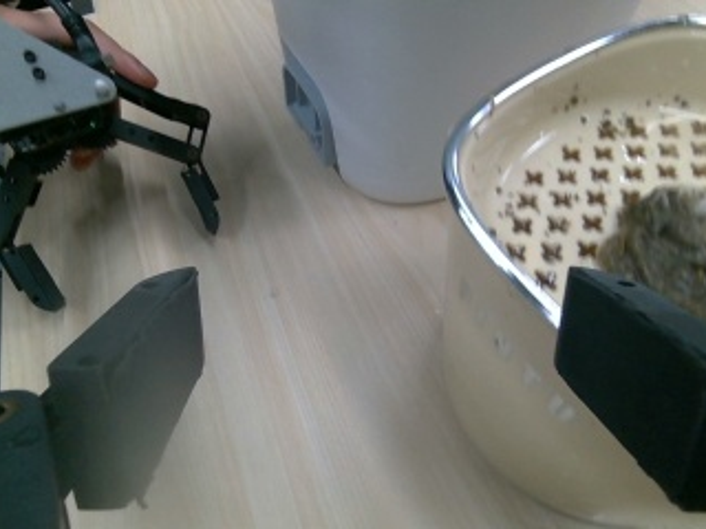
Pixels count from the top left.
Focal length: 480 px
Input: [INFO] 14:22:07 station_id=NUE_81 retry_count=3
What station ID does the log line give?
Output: NUE_81
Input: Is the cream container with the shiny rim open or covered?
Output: Open at the top
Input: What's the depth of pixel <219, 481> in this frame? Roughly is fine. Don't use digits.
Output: Twenty-one centimetres
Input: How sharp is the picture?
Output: Somewhat soft and grainy
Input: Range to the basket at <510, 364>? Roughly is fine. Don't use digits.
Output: Fourteen centimetres
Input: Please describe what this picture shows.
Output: Dark gripper jaws frame a pale wood-grain surface with a cream metal-rimmed container holding a fuzzy brownish clump, a light grey bin behind it, and another black gripper near a hand at the upper left.
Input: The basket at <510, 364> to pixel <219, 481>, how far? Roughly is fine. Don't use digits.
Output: Fifteen centimetres
